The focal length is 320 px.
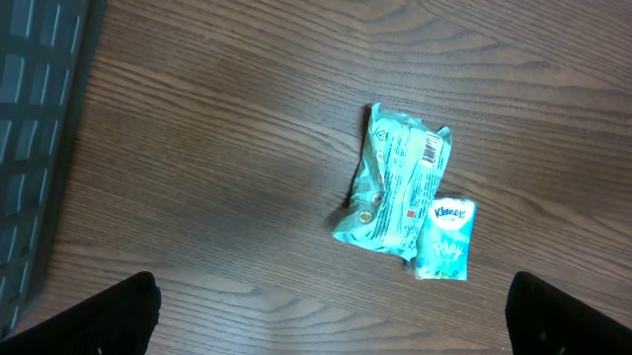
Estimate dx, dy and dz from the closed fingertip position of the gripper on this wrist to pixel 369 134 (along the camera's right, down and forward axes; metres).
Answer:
(0.044, -0.071, 0.172)

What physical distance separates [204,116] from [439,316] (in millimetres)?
297

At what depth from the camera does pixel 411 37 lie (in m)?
0.281

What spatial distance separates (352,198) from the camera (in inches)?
11.06

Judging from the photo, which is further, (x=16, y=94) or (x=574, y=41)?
(x=574, y=41)

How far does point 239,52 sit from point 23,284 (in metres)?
0.250

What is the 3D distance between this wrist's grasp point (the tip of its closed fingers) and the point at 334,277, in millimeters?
222

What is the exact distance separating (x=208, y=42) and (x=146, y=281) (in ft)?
0.764

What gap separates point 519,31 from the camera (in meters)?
0.288

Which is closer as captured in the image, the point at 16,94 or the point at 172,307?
the point at 16,94

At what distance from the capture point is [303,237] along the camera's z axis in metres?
0.300

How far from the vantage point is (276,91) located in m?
0.278

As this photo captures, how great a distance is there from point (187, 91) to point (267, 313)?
0.217 meters

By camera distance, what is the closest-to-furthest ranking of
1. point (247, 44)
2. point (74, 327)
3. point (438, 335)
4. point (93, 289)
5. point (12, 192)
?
point (74, 327) < point (12, 192) < point (247, 44) < point (93, 289) < point (438, 335)

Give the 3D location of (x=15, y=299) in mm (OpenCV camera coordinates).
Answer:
(-229, 91, 241)

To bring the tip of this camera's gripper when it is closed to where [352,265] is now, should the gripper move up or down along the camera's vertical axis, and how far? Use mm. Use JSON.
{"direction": "down", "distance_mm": 50}

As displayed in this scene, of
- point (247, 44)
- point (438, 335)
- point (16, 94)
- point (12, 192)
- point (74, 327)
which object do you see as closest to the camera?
point (74, 327)

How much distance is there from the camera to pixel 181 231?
29.0 cm

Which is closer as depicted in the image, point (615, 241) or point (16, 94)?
point (16, 94)

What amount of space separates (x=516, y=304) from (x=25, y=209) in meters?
0.288

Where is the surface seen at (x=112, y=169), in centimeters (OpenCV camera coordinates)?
(-17.9, -0.8, 27.7)

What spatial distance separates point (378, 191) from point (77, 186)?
0.261m

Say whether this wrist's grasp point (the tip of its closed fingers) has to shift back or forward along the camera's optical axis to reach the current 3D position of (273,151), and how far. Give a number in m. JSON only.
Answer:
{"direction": "forward", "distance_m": 0.190}

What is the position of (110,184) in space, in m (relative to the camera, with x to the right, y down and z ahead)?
(-0.182, 0.005, 0.279)

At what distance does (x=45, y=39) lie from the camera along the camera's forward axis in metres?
0.189

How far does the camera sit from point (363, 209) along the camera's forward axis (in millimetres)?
270

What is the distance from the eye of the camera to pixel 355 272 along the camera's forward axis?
0.309m
